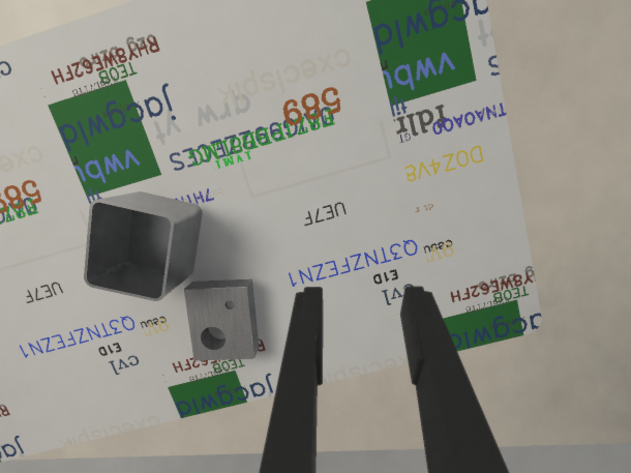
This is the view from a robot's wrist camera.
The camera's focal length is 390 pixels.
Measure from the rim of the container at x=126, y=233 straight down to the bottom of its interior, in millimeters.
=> About 57 mm.
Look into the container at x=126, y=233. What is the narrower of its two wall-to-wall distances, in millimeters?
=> About 56 mm.
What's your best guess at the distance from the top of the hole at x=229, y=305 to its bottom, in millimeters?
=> About 4 mm.
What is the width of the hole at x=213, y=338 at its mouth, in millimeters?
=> About 22 mm.
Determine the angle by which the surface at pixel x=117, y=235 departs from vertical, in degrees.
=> About 0°.
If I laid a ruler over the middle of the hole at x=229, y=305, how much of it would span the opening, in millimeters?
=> About 8 mm.
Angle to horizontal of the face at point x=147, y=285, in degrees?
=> About 90°.
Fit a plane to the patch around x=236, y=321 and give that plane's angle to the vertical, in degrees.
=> About 90°.
